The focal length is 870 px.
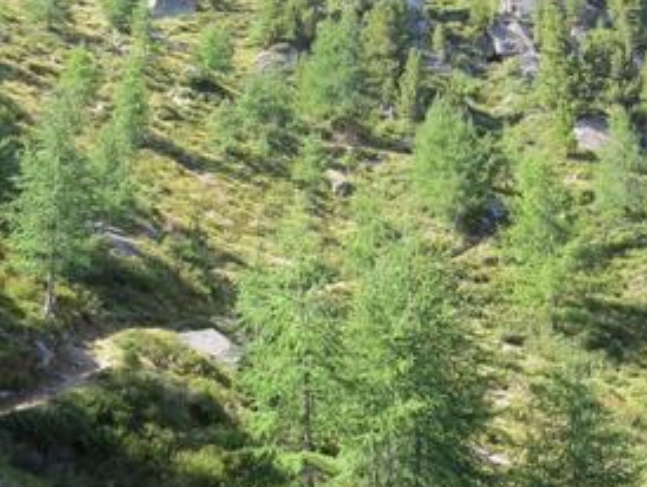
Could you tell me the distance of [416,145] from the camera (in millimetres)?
70002

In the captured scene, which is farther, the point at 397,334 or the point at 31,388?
the point at 31,388

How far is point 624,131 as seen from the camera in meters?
68.5

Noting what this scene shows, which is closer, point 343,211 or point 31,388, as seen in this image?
point 31,388

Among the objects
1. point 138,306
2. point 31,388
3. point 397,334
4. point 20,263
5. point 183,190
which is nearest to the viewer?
point 397,334

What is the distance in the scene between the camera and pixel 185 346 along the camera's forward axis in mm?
29737

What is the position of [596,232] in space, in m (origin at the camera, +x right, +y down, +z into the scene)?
(19.46, -0.76, 60.43)

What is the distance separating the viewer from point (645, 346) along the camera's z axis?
48138 mm

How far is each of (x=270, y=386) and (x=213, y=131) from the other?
52263 mm

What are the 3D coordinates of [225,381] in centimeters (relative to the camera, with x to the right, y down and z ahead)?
(-303, 436, 2824)

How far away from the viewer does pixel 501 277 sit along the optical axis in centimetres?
5518

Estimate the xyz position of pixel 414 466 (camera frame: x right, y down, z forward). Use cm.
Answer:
(210, 508, 1991)

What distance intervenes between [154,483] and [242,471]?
2.60 m

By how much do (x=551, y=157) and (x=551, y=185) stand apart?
20.8 m

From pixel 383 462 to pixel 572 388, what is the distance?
621 cm

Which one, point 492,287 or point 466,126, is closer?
point 492,287

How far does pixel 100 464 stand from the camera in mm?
20674

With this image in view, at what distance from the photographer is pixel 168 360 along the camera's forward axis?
28153 mm

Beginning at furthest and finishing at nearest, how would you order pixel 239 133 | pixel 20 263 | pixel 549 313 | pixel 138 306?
pixel 239 133 > pixel 549 313 > pixel 138 306 > pixel 20 263

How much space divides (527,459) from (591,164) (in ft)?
183

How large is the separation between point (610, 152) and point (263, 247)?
3174cm

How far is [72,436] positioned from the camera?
69.6 feet

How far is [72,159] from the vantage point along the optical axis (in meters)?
32.5
